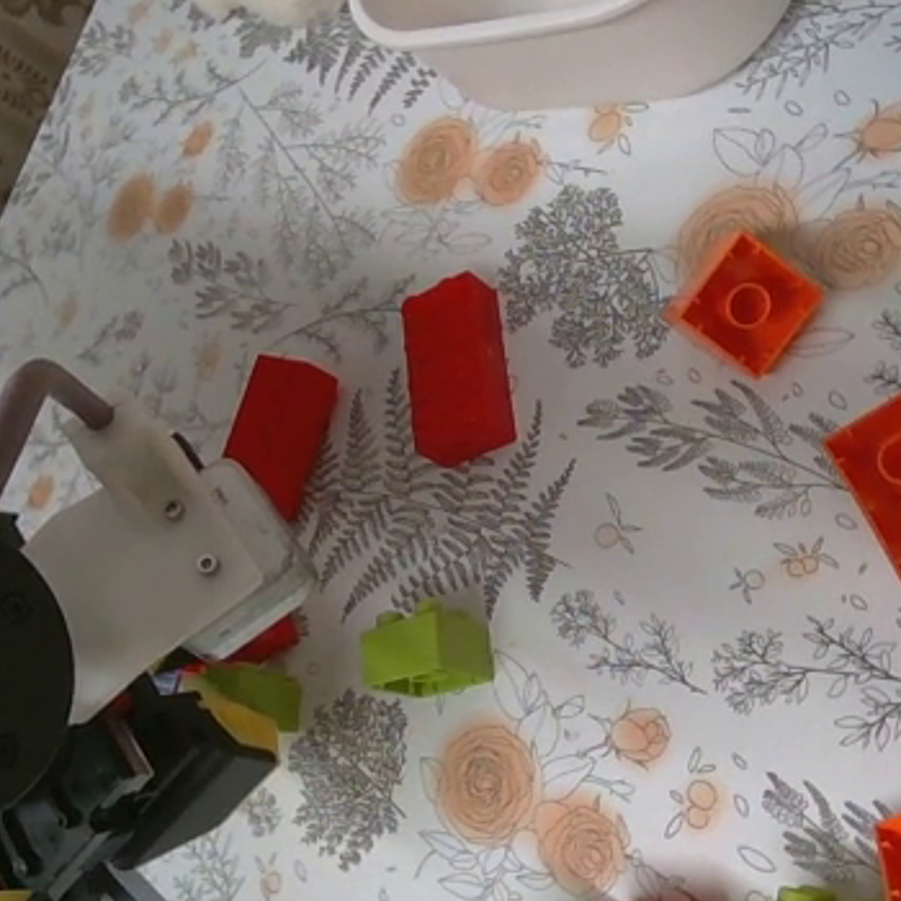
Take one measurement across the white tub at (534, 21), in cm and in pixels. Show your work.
True size ≈ 14.4 cm
Edge pixels: (356, 20), (776, 20)
Size in the image = 776 − 356 = 420 px
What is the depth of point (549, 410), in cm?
35.2
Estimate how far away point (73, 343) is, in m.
0.545
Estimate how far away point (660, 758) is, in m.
0.298
